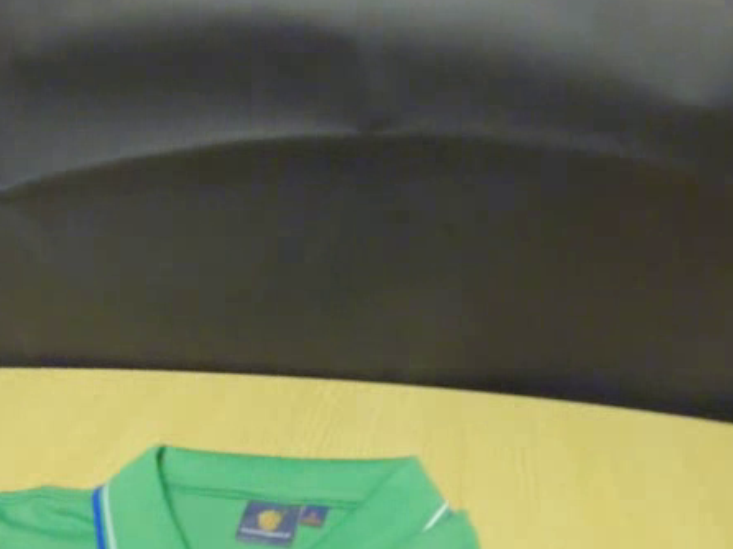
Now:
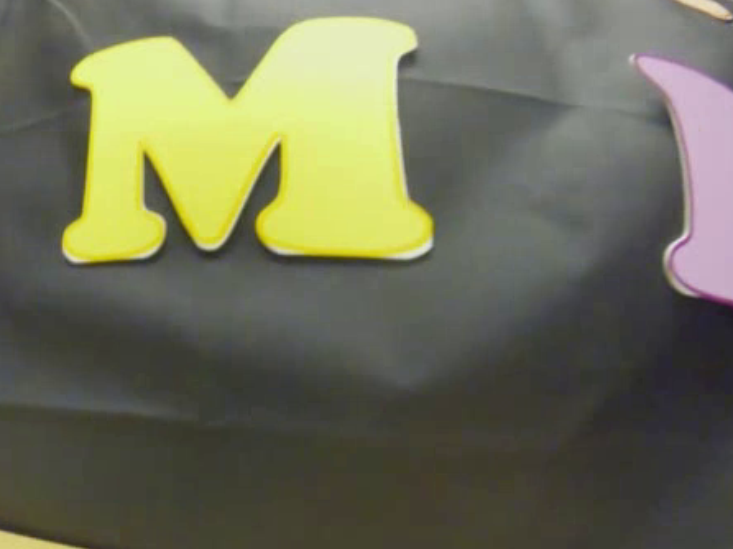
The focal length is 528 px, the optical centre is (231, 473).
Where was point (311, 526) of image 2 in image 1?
[548, 310]
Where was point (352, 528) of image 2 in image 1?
[606, 313]
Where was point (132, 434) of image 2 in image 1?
[246, 182]
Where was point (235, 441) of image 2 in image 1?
[425, 172]
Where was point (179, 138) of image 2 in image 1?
out of view
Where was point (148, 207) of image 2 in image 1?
out of view
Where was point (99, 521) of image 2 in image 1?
[203, 333]
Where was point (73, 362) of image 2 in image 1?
[133, 98]
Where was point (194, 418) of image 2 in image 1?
[351, 141]
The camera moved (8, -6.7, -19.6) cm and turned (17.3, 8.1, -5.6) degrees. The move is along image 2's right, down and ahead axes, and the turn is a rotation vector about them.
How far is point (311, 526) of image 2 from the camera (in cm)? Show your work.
Match in image 1: (548, 310)
Lens distortion: too large to triangulate
Depth: about 50.4 cm
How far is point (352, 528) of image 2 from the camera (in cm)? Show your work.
Match in image 1: (606, 313)
Lens distortion: too large to triangulate
Depth: about 49.3 cm
